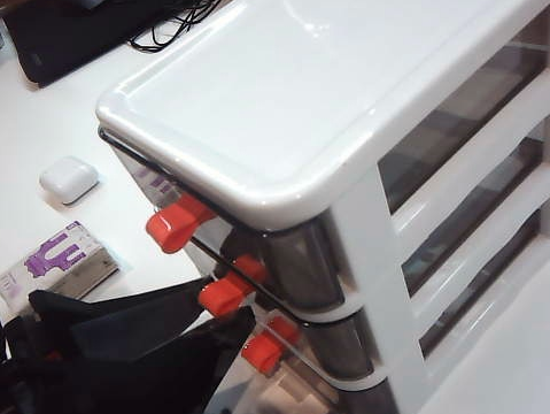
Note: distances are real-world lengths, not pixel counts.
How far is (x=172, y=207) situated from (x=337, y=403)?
128mm

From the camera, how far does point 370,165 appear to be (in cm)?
15.0

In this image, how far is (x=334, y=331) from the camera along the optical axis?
18.1 centimetres

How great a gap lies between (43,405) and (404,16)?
179 millimetres

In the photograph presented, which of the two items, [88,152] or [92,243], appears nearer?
[92,243]

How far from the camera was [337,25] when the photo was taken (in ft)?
0.658

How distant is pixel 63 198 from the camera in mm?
456

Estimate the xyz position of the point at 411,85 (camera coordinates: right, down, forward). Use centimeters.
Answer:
(4.0, -3.6, 15.7)

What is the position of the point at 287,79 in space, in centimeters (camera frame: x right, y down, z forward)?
(0.4, -4.4, 18.4)

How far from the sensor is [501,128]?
0.198 meters

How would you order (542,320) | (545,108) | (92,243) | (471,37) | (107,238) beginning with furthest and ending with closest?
(107,238) > (92,243) > (542,320) > (545,108) > (471,37)

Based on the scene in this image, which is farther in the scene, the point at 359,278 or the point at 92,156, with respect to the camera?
the point at 92,156

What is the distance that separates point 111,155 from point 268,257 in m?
0.381

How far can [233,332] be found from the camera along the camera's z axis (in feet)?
0.696

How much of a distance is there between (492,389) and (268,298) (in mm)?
121

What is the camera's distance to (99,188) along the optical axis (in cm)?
46.9

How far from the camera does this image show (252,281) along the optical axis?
199 millimetres

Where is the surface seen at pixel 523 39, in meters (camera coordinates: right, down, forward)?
(0.091, -0.061, 0.197)

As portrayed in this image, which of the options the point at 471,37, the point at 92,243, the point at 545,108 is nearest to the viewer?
the point at 471,37

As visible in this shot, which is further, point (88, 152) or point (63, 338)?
point (88, 152)

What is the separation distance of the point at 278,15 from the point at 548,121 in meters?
0.121

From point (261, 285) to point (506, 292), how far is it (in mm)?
141

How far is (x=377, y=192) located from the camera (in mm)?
159
